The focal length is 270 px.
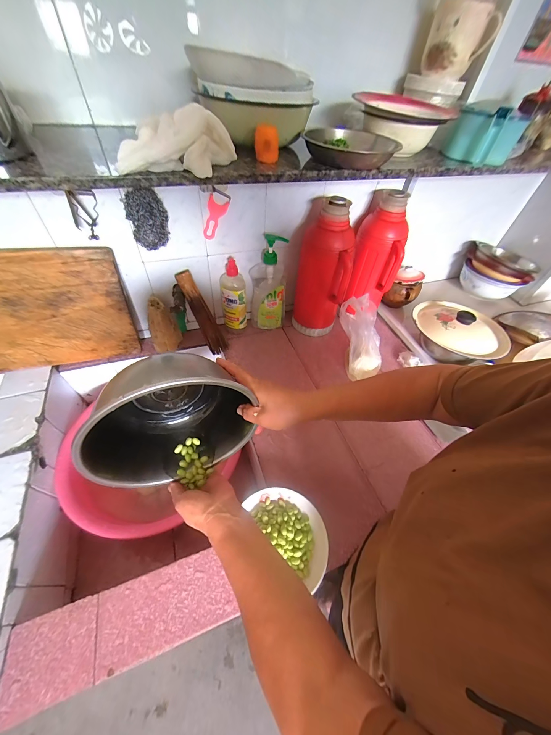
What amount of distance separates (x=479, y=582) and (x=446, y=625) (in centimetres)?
3.6

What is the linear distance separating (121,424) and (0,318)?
0.444 metres

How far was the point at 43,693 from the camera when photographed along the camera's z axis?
35.1 cm

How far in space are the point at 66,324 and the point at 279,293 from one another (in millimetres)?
523

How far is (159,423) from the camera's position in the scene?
1.469ft

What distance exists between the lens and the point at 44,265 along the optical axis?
0.532 metres

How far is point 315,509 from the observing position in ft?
1.637

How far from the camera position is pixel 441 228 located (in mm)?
881

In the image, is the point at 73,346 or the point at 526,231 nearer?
the point at 73,346

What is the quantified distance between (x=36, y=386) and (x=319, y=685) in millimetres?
753

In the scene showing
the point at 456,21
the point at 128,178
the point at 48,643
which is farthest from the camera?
the point at 456,21

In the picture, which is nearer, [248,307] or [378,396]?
[378,396]

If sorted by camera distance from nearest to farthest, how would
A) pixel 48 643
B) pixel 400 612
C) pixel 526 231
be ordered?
pixel 400 612, pixel 48 643, pixel 526 231

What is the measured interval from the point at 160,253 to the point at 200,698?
133.6 centimetres

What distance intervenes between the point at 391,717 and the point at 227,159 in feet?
1.980

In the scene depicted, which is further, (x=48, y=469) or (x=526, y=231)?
(x=526, y=231)

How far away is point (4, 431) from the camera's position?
551 millimetres

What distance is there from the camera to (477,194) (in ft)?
2.591

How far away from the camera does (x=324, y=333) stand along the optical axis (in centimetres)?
83.5

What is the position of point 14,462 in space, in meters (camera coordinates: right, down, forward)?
(-0.501, 0.183, 0.511)

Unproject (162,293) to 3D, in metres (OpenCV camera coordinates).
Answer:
(-0.298, -0.195, 0.700)

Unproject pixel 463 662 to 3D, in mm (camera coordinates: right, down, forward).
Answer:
(114, 178, 161)

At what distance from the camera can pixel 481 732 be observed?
13.9cm
